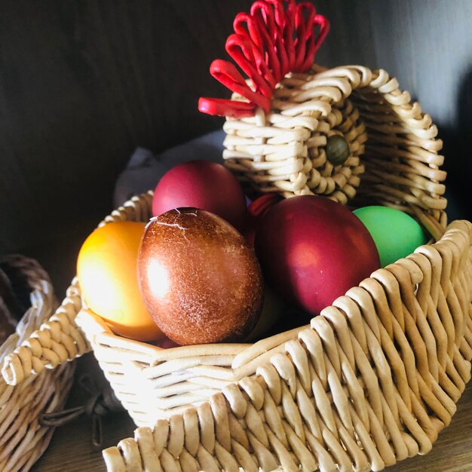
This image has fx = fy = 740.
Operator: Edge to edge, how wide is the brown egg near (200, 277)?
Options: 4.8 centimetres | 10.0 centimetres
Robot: 4.8 centimetres
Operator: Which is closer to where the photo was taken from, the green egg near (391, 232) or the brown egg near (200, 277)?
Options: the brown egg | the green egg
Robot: the brown egg
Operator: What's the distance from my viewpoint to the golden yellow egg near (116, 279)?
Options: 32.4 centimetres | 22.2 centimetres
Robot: 32.4 centimetres
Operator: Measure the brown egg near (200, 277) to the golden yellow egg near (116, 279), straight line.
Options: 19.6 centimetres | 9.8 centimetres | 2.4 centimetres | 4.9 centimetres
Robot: 4.9 centimetres
